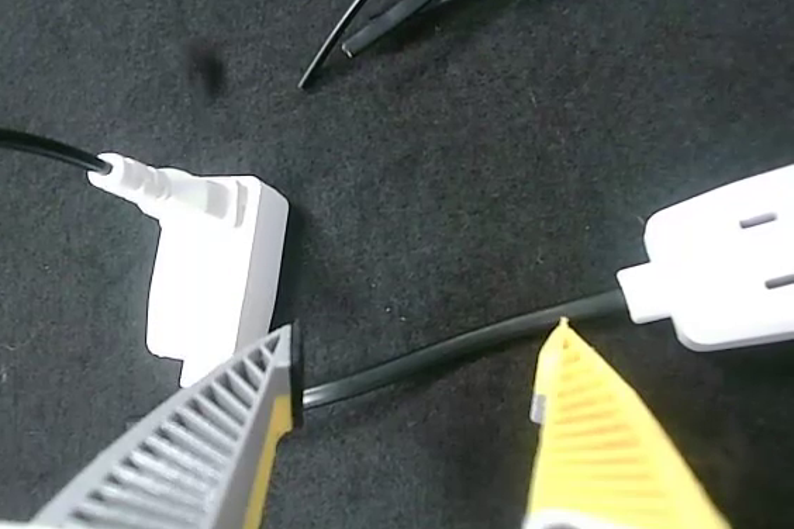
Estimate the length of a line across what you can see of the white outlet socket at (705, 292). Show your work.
True span ≈ 3.0 cm
Opposite edges: (705, 193), (705, 351)
Span in the image = 351 - 193 = 158 px
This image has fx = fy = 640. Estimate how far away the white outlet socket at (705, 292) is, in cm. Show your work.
Distance = focal length × true span / span in the image = 640 × 3.0 / 158 = 12.2 cm
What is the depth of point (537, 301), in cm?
14.8
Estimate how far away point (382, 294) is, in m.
0.16
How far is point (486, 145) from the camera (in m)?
0.16
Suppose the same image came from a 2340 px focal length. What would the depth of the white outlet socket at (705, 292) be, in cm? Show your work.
Distance = focal length × true span / span in the image = 2340 × 3.0 / 158 = 44.4 cm
